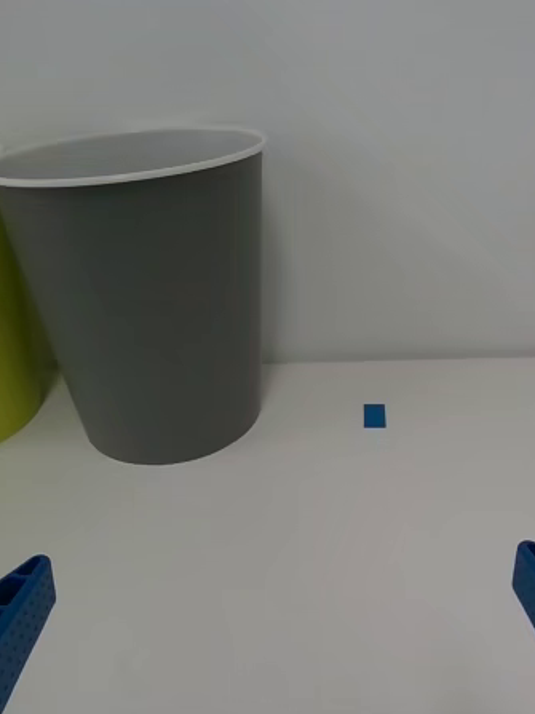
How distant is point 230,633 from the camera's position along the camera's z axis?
0.36 metres

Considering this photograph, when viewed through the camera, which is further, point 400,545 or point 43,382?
point 43,382

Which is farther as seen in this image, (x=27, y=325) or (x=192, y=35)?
(x=27, y=325)

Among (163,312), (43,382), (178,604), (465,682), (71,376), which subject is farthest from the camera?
(43,382)

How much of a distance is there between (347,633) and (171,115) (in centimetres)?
44.7

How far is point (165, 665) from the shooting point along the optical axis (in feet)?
1.15

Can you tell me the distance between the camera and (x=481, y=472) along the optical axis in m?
0.45

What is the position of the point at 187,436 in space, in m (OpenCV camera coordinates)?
(-0.065, 0.065, 0.513)

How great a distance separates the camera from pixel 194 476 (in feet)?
1.65

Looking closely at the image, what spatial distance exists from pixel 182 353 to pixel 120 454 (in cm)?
11.8

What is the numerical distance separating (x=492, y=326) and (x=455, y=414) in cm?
12.0

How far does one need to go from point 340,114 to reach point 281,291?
0.17 m

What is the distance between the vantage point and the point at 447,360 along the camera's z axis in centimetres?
62.0

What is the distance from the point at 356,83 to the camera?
52.0 cm

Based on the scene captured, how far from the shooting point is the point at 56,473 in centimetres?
53.5

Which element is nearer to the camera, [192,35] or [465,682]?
[465,682]

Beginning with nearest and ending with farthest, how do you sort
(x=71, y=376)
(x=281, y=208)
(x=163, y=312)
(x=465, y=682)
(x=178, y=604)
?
1. (x=465, y=682)
2. (x=178, y=604)
3. (x=163, y=312)
4. (x=71, y=376)
5. (x=281, y=208)

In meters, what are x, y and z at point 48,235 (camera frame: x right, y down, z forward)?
(-0.148, -0.082, 0.431)

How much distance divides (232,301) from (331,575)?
0.682ft

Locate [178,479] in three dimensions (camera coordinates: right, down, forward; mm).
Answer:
(-71, 98, 500)

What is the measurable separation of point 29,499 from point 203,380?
17.5cm

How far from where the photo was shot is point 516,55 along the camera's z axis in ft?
1.59

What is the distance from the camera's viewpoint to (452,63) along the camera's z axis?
0.50 metres
